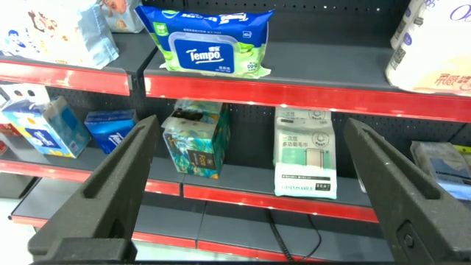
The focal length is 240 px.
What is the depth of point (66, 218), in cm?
7.1
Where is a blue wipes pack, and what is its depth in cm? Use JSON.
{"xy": [110, 124], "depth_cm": 67.9}
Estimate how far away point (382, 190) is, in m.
0.096
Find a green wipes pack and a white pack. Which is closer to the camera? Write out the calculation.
Green wipes pack: pixel (211, 45), depth ≈ 35.4 cm
White pack: pixel (305, 136), depth ≈ 69.3 cm
Compare the depths: 35.4 < 69.3
Closer to the camera: green wipes pack
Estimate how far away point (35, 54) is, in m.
0.424
